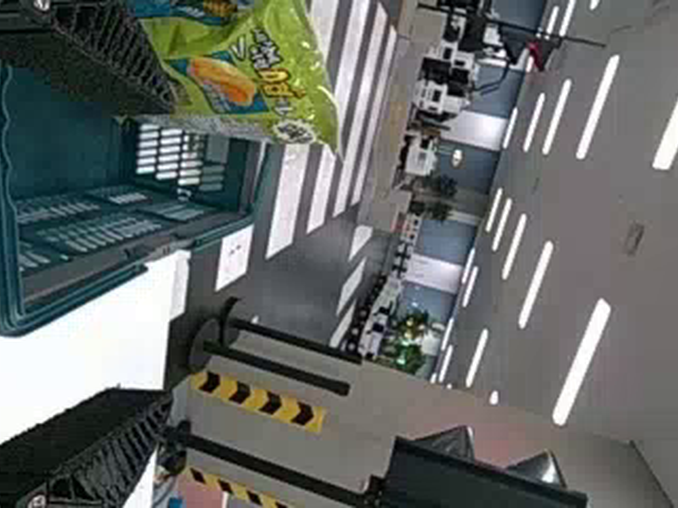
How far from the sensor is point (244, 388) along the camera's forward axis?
2.615m

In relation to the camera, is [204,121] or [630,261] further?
[630,261]

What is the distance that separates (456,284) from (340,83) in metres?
11.554

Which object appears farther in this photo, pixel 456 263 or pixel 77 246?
pixel 456 263

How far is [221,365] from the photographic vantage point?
108.62 inches

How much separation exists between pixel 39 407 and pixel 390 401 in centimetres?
257.4

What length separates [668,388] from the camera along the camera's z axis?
269.8cm

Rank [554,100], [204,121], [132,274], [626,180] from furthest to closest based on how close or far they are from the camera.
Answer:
[554,100]
[626,180]
[204,121]
[132,274]

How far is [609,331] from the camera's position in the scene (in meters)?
3.656

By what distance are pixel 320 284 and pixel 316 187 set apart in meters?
1.723

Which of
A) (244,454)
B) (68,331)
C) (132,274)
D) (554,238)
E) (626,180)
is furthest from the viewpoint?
(554,238)

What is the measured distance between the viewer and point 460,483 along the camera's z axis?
1.669m

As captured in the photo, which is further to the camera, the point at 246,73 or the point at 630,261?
the point at 630,261

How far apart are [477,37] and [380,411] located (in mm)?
8570

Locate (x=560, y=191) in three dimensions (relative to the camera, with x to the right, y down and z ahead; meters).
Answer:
(3.084, -0.871, 6.316)

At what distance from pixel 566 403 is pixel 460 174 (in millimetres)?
10946

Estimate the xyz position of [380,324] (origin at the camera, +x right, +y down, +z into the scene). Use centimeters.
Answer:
(89.7, 153.9, 995.2)

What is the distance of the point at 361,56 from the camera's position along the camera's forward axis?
14.293 ft

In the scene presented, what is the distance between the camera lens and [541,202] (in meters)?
7.288

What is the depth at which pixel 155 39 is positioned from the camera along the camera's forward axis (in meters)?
0.311

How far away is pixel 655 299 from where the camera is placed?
3.103 meters

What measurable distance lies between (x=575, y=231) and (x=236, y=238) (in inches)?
163.63

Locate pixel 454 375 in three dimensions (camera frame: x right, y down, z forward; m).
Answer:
(2.688, 2.840, 10.640)
